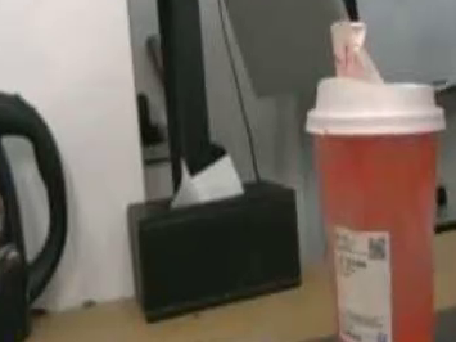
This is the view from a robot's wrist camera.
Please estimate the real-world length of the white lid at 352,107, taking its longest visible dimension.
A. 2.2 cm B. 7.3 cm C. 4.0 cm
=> B
